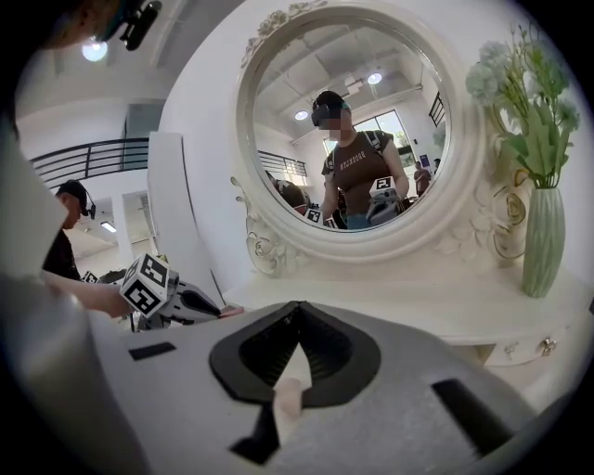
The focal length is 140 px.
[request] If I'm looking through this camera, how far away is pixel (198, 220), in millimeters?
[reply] I'd say 787 mm.
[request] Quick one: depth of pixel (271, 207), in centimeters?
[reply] Close to 32.7 cm.
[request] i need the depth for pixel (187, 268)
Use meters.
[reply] The depth is 0.727 m.
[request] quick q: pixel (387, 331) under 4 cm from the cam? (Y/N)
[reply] N
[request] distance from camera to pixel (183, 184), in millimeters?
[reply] It's 781 mm away.
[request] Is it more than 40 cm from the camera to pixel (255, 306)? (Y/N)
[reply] N
